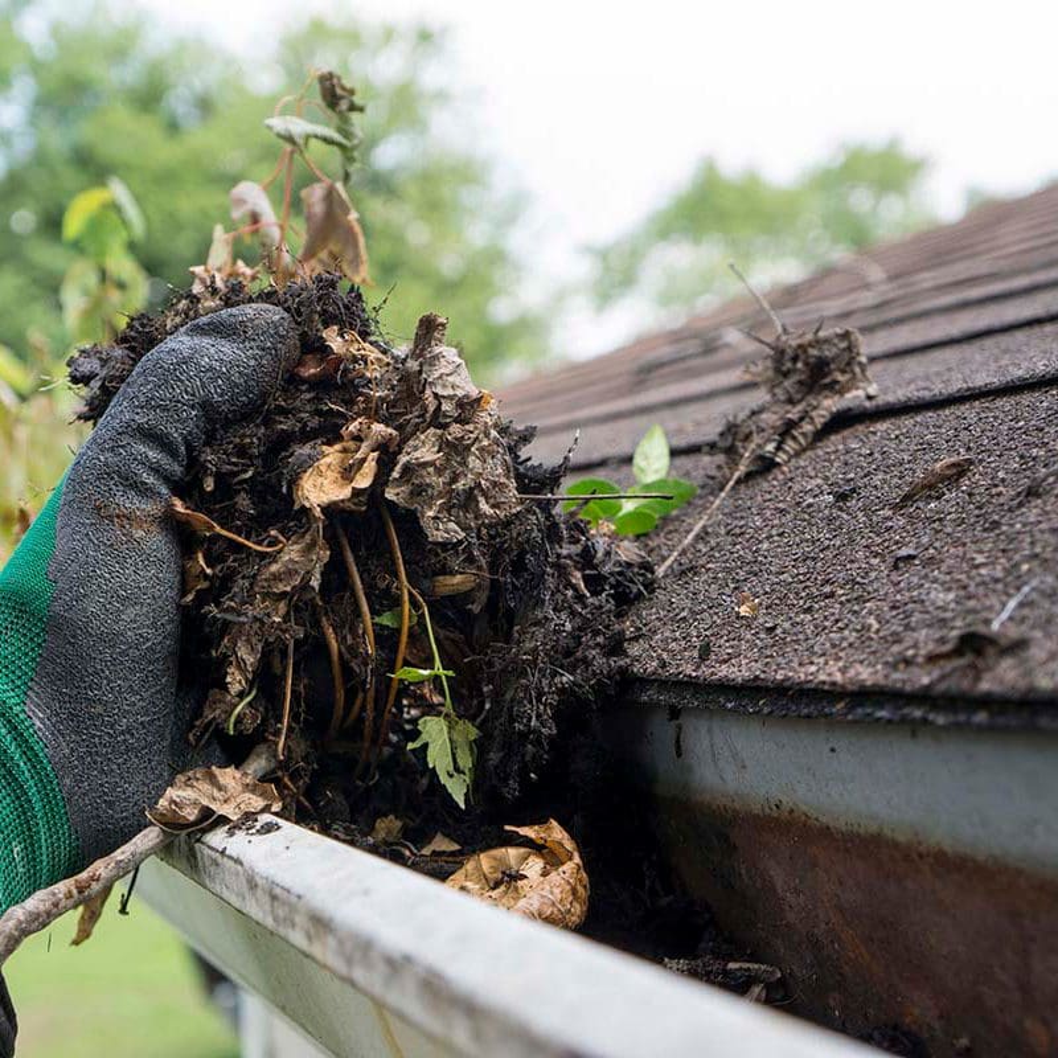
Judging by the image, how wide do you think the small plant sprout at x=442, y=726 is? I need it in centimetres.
My estimate is 1.8 centimetres.
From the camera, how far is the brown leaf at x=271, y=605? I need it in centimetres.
It's 44.6 centimetres away.
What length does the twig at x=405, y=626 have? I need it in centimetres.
7.3 centimetres.
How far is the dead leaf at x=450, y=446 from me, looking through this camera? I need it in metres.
0.452 metres, roughly.
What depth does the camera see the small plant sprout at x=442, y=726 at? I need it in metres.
The camera is 0.452 metres from the small plant sprout at x=442, y=726.
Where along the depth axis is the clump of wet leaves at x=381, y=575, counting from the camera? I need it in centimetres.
46.1 centimetres, roughly.
